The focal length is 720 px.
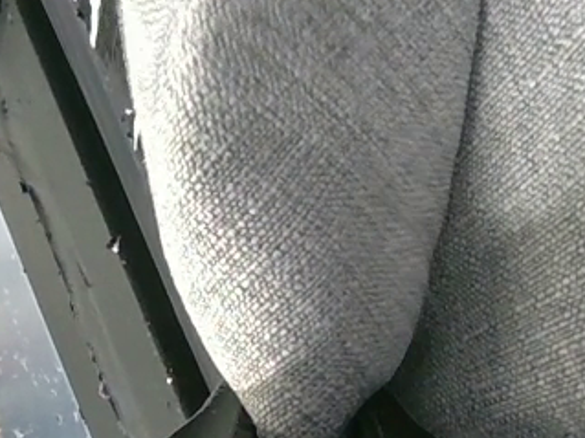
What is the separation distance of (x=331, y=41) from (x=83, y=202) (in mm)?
187

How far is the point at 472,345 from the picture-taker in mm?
116

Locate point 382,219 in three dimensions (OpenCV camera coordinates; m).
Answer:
(0.013, 0.000, 0.102)

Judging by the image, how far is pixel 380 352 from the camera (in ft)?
0.349

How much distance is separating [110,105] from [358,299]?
15.3 centimetres

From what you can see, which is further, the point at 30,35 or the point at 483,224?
the point at 30,35

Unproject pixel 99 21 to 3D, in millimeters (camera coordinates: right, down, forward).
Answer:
(-55, -56, 213)

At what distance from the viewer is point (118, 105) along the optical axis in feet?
0.714

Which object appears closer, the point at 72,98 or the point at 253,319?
the point at 253,319

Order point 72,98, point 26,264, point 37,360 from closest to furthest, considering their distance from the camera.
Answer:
1. point 72,98
2. point 26,264
3. point 37,360

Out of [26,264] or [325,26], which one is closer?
[325,26]

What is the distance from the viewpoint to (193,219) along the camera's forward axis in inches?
3.78

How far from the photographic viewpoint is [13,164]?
314 millimetres

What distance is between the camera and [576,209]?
0.098 metres

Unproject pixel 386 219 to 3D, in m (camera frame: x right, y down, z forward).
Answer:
(0.013, 0.000, 0.102)

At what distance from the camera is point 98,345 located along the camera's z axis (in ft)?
0.964

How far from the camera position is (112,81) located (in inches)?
8.51

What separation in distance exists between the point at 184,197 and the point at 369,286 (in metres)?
0.029

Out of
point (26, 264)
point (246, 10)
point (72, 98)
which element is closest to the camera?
point (246, 10)

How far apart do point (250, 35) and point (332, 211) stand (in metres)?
0.025

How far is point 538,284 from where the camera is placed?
0.343 feet

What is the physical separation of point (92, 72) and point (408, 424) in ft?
0.565
